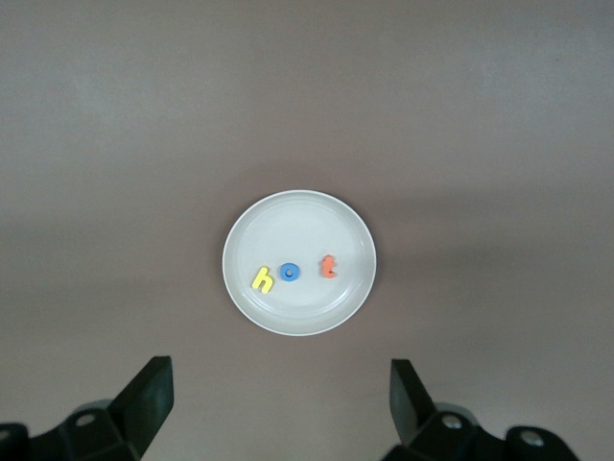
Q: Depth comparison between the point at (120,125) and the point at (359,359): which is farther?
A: the point at (359,359)
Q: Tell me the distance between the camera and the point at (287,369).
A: 54.1 cm
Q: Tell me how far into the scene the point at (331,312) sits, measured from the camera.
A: 51.1 cm
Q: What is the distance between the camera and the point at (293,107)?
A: 45.2 cm
